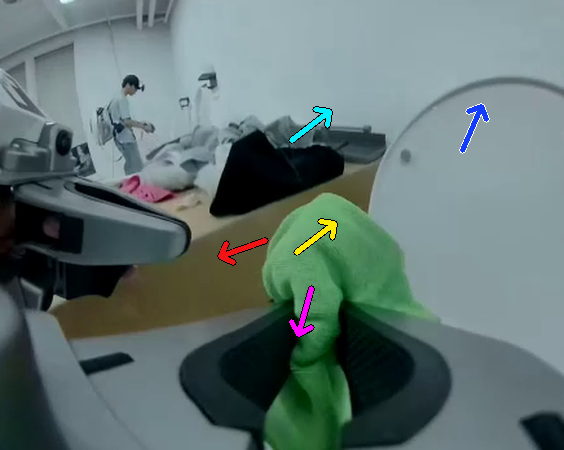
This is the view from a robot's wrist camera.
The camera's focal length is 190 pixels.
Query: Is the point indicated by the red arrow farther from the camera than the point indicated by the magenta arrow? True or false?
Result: true
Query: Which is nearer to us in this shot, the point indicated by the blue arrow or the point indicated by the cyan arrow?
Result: the point indicated by the blue arrow
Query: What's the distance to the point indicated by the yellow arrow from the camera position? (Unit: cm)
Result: 10.7 centimetres
